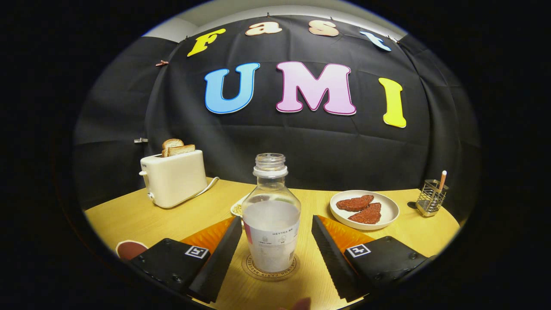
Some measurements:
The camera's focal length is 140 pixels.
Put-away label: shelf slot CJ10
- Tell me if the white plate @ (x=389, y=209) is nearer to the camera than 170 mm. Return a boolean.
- False
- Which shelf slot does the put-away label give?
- The label gives shelf slot CJ10.
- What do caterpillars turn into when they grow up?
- Caterpillars turn into butterflies or moths.
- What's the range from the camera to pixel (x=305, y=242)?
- 203 mm
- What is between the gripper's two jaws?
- A clear bottle
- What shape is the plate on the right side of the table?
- Round
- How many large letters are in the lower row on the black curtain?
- There are three large letters in the lower row.
